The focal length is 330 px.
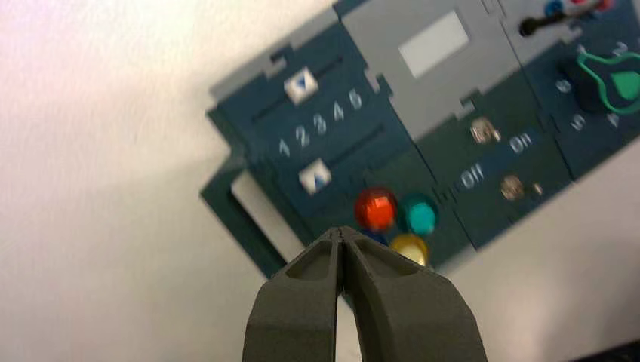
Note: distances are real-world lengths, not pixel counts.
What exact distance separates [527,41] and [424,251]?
0.176 m

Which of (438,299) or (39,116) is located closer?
(438,299)

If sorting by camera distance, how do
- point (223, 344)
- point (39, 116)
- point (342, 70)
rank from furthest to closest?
point (223, 344), point (39, 116), point (342, 70)

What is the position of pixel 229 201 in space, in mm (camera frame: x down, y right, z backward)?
(13, -64, -233)

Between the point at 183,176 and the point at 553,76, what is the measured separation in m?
0.322

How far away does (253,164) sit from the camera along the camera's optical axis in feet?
0.754

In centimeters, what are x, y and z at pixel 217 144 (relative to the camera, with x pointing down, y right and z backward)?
(-3.7, -9.5, -30.5)

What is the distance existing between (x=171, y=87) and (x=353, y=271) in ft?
0.839

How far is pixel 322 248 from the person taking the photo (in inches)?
4.36

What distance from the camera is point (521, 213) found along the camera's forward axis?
269 mm

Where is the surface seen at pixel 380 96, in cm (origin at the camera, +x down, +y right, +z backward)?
(-6.3, 4.4, -23.4)

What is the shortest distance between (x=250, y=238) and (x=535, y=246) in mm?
335

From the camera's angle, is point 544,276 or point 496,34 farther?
point 544,276

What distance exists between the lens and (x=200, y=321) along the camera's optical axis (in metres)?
0.335

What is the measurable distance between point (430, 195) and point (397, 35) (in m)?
0.121

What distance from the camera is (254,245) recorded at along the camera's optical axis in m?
0.241

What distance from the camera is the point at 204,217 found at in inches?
12.42

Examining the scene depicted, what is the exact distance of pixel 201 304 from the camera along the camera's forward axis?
332 mm

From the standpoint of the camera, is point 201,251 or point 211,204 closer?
point 211,204

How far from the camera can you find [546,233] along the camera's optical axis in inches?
14.89

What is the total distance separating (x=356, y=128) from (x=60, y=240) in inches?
11.39

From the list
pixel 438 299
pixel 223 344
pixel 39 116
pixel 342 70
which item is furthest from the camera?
pixel 223 344

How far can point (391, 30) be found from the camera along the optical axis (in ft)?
0.745
